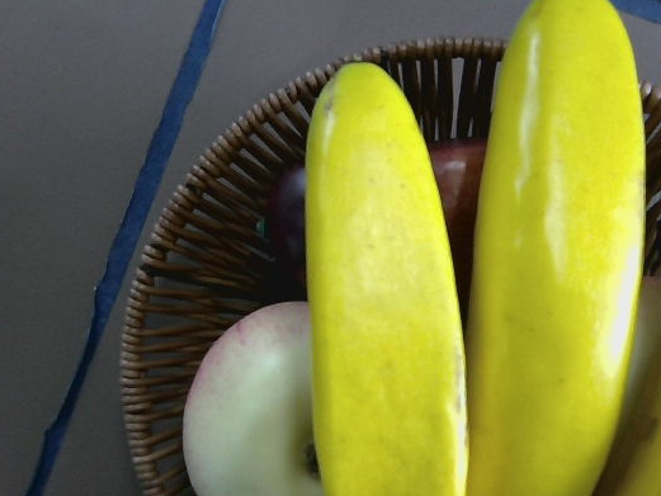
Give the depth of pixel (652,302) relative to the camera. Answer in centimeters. 16.4 centimeters.
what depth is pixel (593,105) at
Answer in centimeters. 14.9 centimeters.
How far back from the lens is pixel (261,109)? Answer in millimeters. 203 millimeters.
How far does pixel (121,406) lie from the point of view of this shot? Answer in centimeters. 25.3 centimeters.
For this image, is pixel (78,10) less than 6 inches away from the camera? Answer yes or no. No.
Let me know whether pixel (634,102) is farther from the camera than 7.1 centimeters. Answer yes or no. Yes.
